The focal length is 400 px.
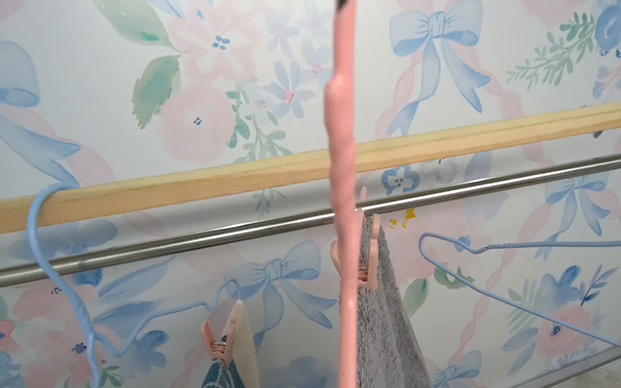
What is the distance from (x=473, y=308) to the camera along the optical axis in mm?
702

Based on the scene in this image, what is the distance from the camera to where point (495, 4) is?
555mm

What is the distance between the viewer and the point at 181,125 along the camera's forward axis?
0.502m

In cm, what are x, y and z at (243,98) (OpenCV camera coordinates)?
(-8.2, -11.1, 51.1)

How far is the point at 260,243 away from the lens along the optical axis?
56.9 centimetres

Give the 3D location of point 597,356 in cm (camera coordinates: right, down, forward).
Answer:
(62.9, 33.4, 79.8)

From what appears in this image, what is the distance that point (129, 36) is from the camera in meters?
0.463

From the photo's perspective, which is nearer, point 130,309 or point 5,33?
point 5,33

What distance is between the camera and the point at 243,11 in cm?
48.5

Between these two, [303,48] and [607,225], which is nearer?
[303,48]

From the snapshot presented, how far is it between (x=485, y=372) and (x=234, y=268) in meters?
0.550

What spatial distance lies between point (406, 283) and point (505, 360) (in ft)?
1.033

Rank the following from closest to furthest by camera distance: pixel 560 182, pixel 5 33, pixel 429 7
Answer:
pixel 5 33 → pixel 429 7 → pixel 560 182

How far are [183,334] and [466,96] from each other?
528mm

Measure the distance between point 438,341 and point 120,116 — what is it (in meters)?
0.606

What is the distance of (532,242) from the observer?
0.696 m

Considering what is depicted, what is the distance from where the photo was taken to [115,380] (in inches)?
22.36
